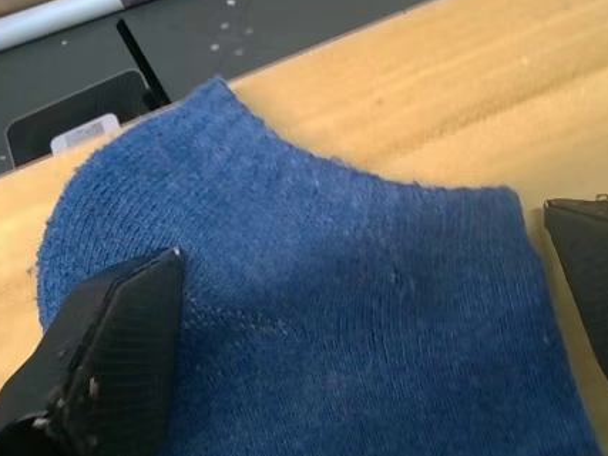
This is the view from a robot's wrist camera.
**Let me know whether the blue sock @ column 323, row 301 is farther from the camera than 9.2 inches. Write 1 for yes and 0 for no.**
0

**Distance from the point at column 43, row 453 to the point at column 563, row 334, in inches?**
3.2 inches

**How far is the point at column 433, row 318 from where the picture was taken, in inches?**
3.8 inches

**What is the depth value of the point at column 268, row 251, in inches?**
4.1 inches

